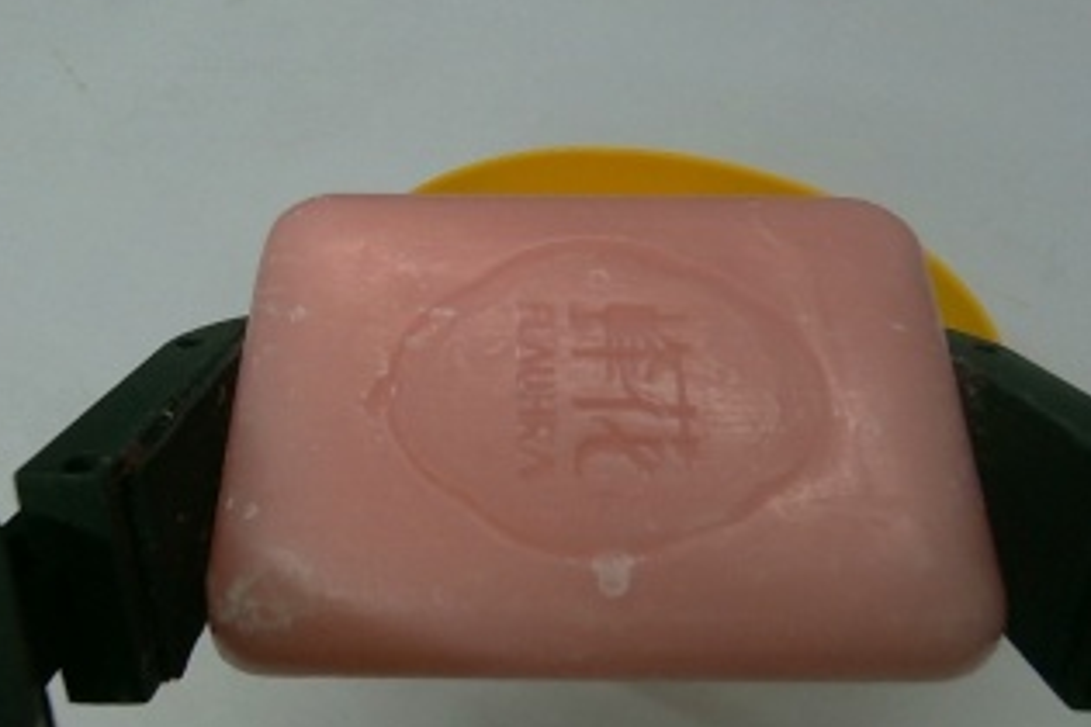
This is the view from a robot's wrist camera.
(1) i wonder if the pink soap bar is wider than 2 centimeters
True or false?
Solution: True.
(2) In the real world, how long is the pink soap bar, in cm?
Solution: 7.3 centimeters.
